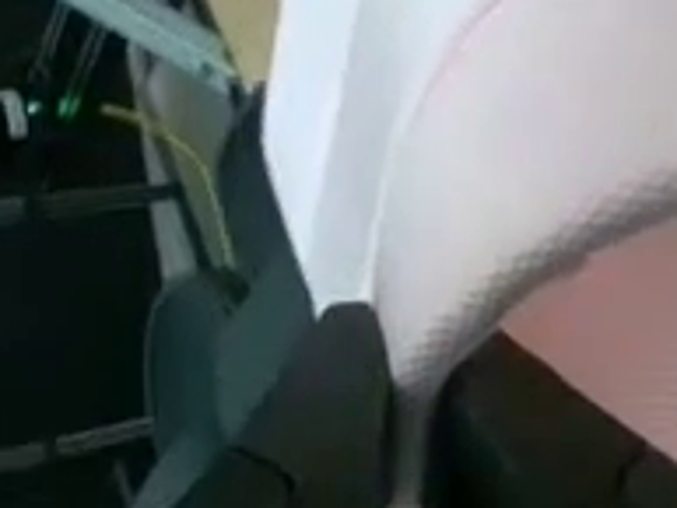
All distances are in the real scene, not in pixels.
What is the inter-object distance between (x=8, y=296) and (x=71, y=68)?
1.901 metres

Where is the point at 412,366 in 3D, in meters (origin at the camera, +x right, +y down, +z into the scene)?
(0.006, 0.009, 0.092)

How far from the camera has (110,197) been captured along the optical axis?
284.3 centimetres

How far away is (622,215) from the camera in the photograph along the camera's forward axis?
0.284 feet

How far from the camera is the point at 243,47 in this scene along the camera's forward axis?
0.644 metres

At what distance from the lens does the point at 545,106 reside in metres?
0.096

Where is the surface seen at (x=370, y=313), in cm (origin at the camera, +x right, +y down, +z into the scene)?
(0.3, 0.5, 10.4)

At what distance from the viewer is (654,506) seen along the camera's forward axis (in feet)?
0.226

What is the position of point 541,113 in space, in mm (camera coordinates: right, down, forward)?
(17, -12, 96)

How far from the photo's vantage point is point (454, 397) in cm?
8.7

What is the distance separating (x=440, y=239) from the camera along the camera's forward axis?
97 millimetres

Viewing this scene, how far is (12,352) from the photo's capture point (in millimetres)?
2593

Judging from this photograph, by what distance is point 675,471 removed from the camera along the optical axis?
0.074m

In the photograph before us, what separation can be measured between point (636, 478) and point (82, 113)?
0.839 m
